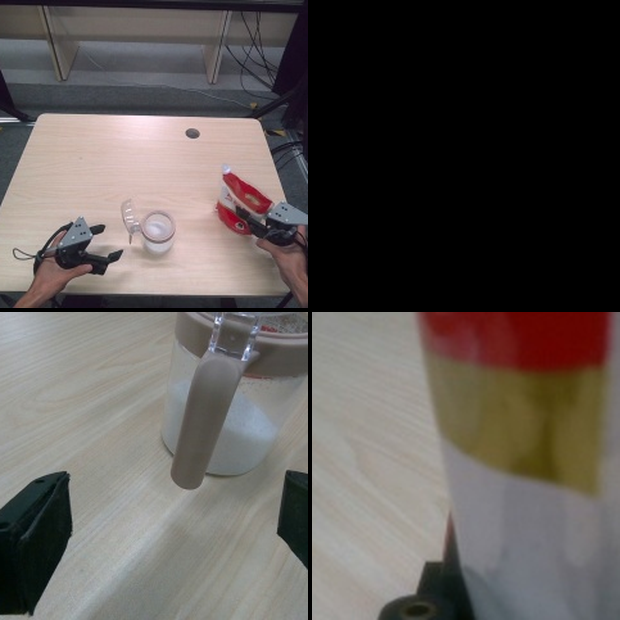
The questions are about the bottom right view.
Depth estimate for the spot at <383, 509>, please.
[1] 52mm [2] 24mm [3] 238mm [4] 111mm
[3] 238mm

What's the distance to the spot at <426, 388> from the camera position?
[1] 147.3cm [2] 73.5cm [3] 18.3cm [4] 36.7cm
[4] 36.7cm

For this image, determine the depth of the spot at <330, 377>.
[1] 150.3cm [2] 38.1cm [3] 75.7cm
[2] 38.1cm

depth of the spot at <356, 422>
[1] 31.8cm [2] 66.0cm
[1] 31.8cm

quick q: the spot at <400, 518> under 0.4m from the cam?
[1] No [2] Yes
[2] Yes

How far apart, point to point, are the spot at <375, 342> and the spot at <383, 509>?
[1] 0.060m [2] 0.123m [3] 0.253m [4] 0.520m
[3] 0.253m

